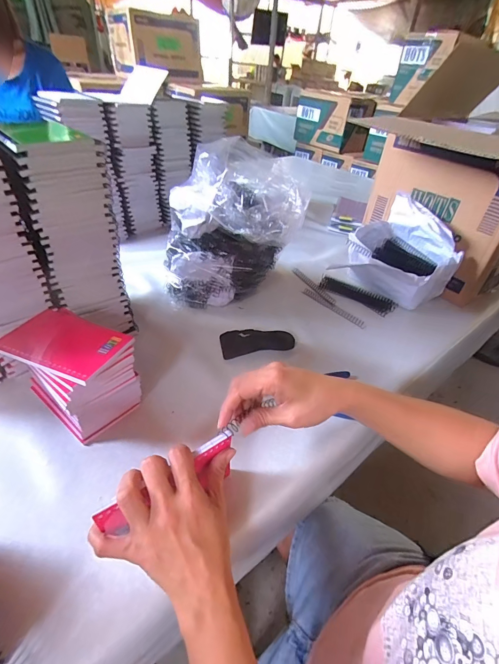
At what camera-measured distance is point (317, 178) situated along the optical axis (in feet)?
4.257

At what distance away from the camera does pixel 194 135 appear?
0.795 meters

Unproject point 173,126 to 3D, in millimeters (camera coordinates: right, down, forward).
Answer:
(-172, -468, 758)

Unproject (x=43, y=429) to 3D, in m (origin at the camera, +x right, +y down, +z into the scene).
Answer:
(-0.249, 0.119, 0.394)

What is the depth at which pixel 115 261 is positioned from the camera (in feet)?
1.533

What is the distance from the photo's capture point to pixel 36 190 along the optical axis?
0.366 metres

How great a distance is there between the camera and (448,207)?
616 millimetres

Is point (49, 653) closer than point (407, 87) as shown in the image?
Yes

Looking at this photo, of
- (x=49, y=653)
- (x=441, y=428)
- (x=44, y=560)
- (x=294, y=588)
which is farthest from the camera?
(x=294, y=588)

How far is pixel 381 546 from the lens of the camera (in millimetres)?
440

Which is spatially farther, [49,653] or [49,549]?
[49,549]

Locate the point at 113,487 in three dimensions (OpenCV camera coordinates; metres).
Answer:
(-0.147, 0.168, 0.347)

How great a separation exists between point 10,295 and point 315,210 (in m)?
0.874

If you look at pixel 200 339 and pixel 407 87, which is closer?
pixel 200 339

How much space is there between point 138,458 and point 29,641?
0.163m

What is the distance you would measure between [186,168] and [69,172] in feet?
1.657

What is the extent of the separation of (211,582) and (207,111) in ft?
2.958

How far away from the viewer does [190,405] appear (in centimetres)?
43.8

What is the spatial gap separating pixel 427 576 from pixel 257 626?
0.863m

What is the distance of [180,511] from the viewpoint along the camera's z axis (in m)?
0.261

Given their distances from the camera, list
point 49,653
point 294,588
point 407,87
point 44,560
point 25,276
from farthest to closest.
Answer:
point 407,87
point 294,588
point 25,276
point 44,560
point 49,653

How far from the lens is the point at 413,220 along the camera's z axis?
2.133 ft
